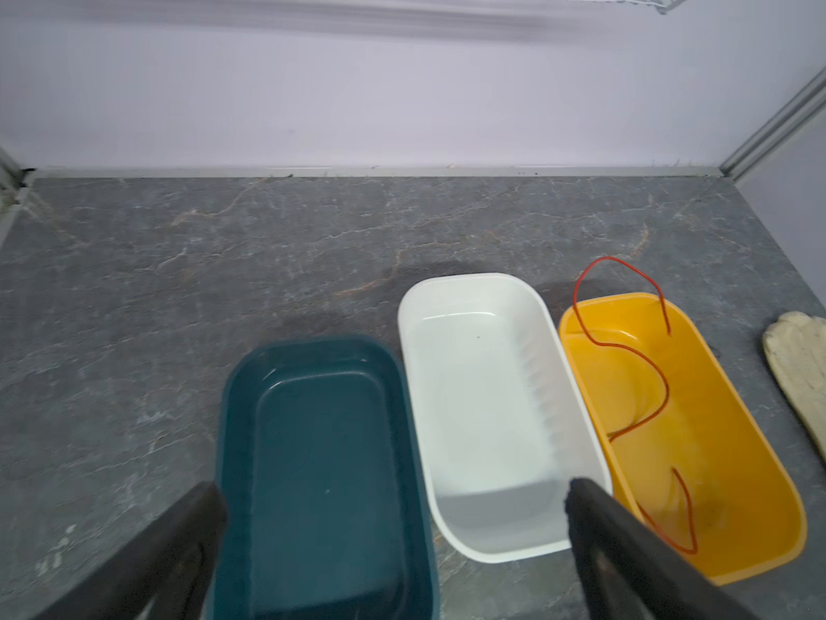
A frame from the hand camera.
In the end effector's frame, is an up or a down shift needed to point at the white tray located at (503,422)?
Down.
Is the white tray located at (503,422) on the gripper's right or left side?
Right.
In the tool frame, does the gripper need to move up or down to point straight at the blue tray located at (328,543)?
Down.
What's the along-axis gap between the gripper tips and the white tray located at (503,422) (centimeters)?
About 22.3cm.
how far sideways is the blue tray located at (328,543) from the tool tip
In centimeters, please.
5.2cm left.
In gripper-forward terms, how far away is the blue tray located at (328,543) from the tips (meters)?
About 0.130m.
